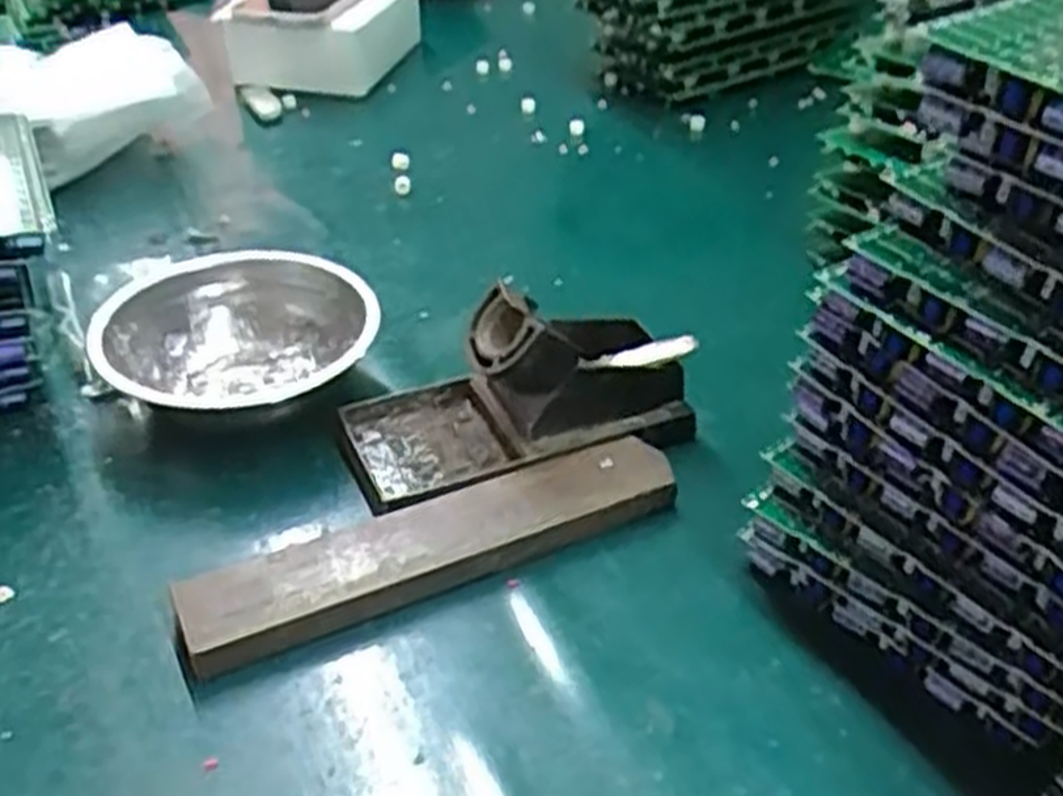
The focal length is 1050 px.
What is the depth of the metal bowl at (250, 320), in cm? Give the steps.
Endpoints: (86, 347), (380, 315)
Physical size ≈ 14.3 cm
Size in pixels = √((380 − 86)² + (347 − 315)²) = 296 px
Depth = focal length × physical size ÷ size in pixels = 1050 × 14.3 ÷ 296 = 50.7 cm
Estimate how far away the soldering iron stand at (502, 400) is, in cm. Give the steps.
Endpoints: (339, 424), (696, 339)
Physical size ≈ 16.2 cm
Size in pixels = √((696 − 339)² + (424 − 339)²) = 367 px
Depth = focal length × physical size ÷ size in pixels = 1050 × 16.2 ÷ 367 = 46.3 cm
